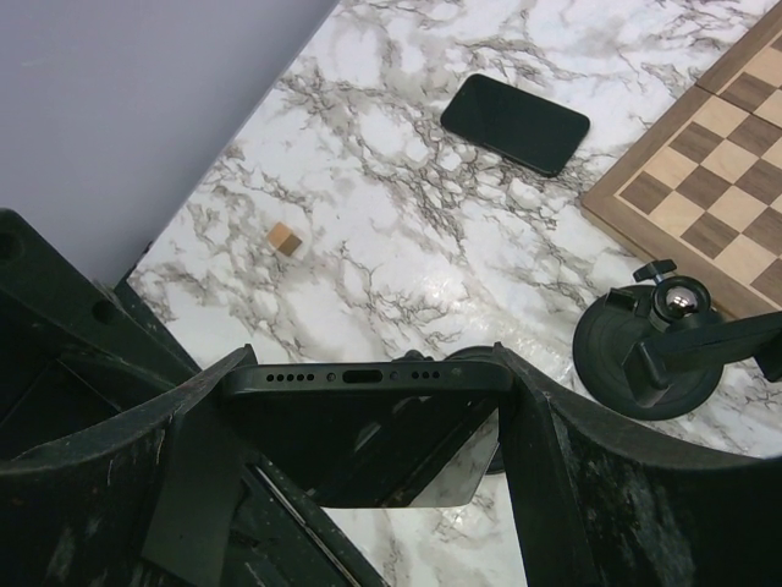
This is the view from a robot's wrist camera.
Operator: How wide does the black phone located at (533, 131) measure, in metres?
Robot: About 0.074 metres, judging by the image.
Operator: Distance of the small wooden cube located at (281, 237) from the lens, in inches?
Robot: It's about 21.2 inches away.
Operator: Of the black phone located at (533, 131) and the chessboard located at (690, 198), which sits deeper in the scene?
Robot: Looks like the black phone.
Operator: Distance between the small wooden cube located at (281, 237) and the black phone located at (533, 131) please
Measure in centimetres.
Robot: Around 29.1 centimetres, point to point.
